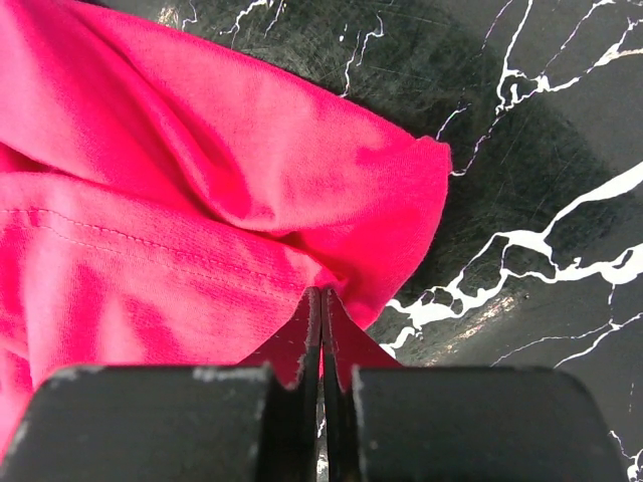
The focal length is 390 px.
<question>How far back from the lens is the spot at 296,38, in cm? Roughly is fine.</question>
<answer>14 cm</answer>
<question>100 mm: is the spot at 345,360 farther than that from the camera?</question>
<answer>no</answer>
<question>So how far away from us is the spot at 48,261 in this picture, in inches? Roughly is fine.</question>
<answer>6 in</answer>
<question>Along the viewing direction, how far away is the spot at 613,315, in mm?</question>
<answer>140 mm</answer>
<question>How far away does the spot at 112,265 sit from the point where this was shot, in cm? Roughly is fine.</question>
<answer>14 cm</answer>
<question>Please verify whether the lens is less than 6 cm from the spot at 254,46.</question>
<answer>no</answer>
